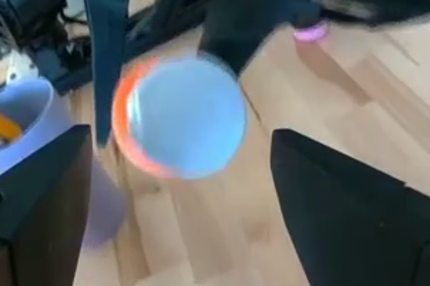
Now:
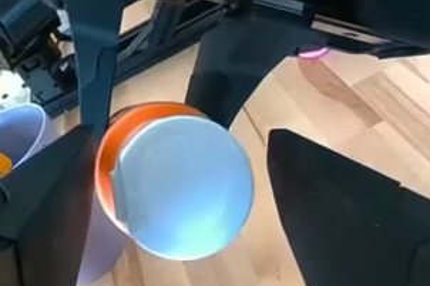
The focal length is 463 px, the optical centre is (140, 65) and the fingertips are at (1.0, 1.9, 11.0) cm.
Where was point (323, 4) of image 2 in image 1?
out of view
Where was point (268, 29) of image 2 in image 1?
out of view
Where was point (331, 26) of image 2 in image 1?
out of view
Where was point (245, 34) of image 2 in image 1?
[248, 5]
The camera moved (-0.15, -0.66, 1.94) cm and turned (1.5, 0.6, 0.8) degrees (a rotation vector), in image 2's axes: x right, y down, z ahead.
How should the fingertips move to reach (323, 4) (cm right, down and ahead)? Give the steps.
Same point in image 1: out of view, so can't triangulate
Depth: about 16.2 cm
Right of the camera = (x - centre x) * depth / focal length = (323 - 140) * 16.2 / 463 = 6.4 cm
Down from the camera = (y - centre y) * depth / focal length = (4 - 65) * 16.2 / 463 = -2.1 cm
Offset = (right, down, depth) - fingertips = (6.4, -2.1, 16.2) - (1.0, 1.9, 11.0) = (5.4, -4.0, 5.2) cm
If I closed now, would that point be between the fingertips? no
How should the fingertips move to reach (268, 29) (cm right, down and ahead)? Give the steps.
Same point in image 1: out of view, so can't triangulate
Depth: about 15.0 cm
Right of the camera = (x - centre x) * depth / focal length = (268 - 140) * 15.0 / 463 = 4.1 cm
Down from the camera = (y - centre y) * depth / focal length = (29 - 65) * 15.0 / 463 = -1.2 cm
Offset = (right, down, depth) - fingertips = (4.1, -1.2, 15.0) - (1.0, 1.9, 11.0) = (3.1, -3.1, 4.0) cm
If I closed now, would that point be between the fingertips? no
